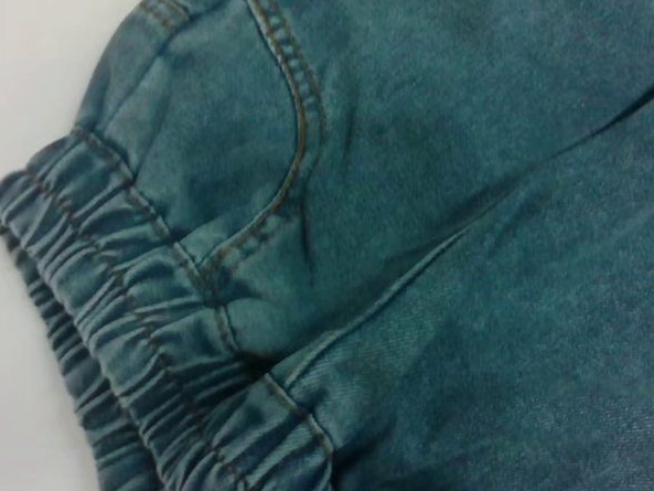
How far away from the viewer does pixel [83, 119] sit? Give it in centimetres. Format: JSON Answer: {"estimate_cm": 24.1}
Find the depth of pixel [451, 292]. Give it in centimetres. Format: JSON Answer: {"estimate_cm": 22.8}
Please identify which of the waistband near [110, 353] and pixel [271, 7] is nearest the camera. Format: JSON Answer: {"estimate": "waistband near [110, 353]"}
How far off is pixel [113, 364] from whoever took this picture? Give it in centimetres. Format: JSON Answer: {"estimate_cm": 21.2}
Guess how far pixel [277, 477] is from the lens. Give it in centimetres. Format: JSON Answer: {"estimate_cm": 20.3}
Please report the distance between the lens and pixel [461, 41]. Give it in centimetres. Format: JSON Answer: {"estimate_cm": 25.5}
